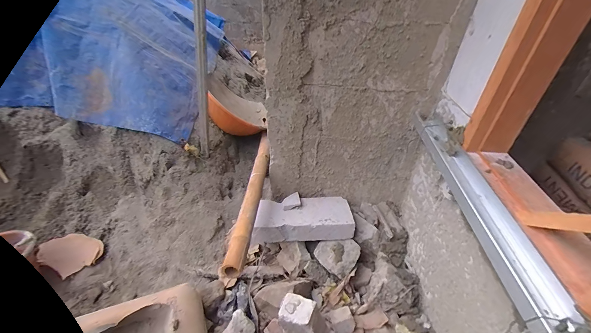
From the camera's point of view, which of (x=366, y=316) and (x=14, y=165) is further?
(x=14, y=165)

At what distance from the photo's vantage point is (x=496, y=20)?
645 millimetres

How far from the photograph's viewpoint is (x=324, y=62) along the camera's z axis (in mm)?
849

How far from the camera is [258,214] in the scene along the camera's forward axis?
1032mm

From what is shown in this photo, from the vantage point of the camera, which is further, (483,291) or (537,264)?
(483,291)

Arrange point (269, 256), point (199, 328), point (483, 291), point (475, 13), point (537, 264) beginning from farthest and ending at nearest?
point (269, 256) → point (199, 328) → point (475, 13) → point (483, 291) → point (537, 264)

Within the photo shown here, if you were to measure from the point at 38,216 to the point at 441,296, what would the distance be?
1.558 meters

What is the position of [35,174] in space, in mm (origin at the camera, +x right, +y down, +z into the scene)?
(-1117, 36, 1156)

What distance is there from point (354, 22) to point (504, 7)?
0.353 meters

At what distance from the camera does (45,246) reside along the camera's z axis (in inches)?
41.43

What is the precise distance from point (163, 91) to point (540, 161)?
1.420 m

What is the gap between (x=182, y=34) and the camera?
118.5cm

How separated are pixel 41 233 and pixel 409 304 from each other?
1435mm

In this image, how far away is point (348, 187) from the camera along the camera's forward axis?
115.0 centimetres

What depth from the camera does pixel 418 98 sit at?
89.8 cm

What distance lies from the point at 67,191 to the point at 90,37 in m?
0.638

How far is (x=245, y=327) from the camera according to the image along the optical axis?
2.753ft

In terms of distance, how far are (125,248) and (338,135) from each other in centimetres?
96.2

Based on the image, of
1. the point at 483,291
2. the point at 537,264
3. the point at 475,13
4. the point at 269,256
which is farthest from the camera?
the point at 269,256

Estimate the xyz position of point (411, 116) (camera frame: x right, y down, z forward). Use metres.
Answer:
(0.406, -0.176, 0.941)

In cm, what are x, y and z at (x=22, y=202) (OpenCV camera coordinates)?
(-115.9, 15.2, 114.3)

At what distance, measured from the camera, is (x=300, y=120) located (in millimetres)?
973

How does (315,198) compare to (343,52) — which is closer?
(343,52)
